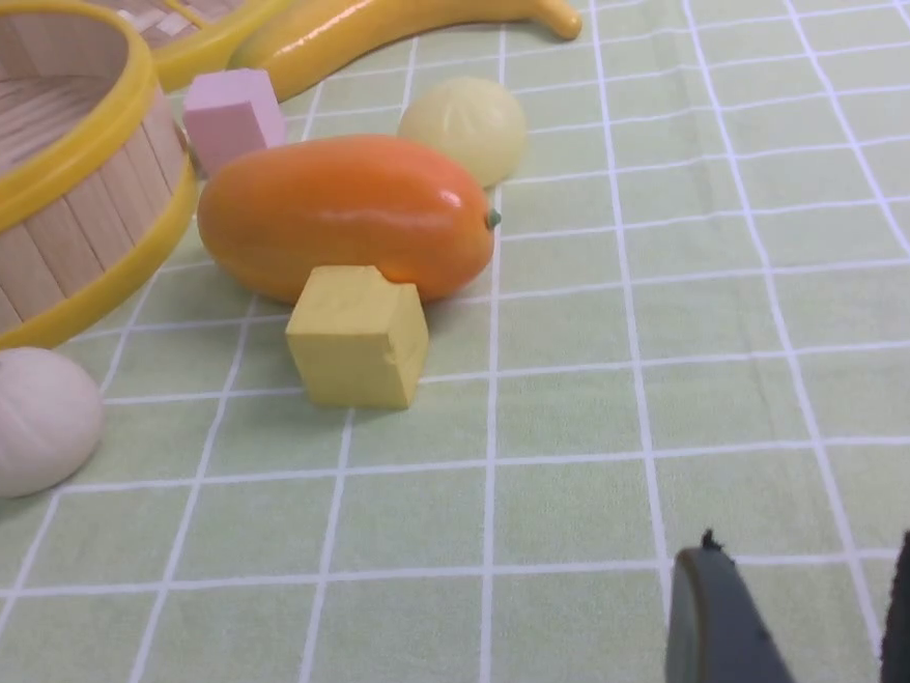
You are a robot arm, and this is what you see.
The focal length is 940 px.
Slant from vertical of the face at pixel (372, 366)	2 deg
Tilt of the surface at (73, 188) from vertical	0 deg
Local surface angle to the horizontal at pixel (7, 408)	36 deg
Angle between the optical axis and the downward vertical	49 deg
